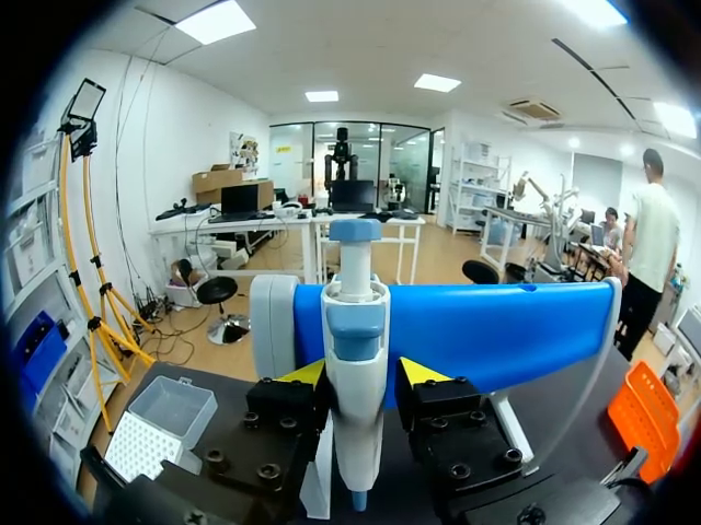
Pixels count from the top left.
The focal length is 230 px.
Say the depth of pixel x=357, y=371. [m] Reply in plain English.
Seen from the camera, pixel x=357, y=371 lies at a depth of 0.08 m.
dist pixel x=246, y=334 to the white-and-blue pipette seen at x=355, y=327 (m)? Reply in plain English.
The white-and-blue pipette seen at x=355, y=327 lies at a distance from pixel x=246, y=334 of about 1.74 m.
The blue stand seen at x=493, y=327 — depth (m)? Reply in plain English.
The depth of the blue stand seen at x=493, y=327 is 0.11 m.
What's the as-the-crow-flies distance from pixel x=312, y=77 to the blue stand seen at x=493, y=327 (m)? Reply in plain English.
The distance from pixel x=312, y=77 to the blue stand seen at x=493, y=327 is 3.99 m.
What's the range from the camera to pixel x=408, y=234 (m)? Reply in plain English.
From where the picture was taken, pixel x=408, y=234 is about 3.89 m away.
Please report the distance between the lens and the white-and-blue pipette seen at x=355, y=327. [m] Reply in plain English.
From where the picture was taken, the white-and-blue pipette seen at x=355, y=327 is about 0.07 m away.
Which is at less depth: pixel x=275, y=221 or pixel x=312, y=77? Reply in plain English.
Comparing pixel x=275, y=221 and pixel x=312, y=77, the smaller distance from the camera belongs to pixel x=275, y=221.
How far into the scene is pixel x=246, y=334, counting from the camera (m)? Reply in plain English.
Measured from the camera, pixel x=246, y=334 is 1.53 m away.
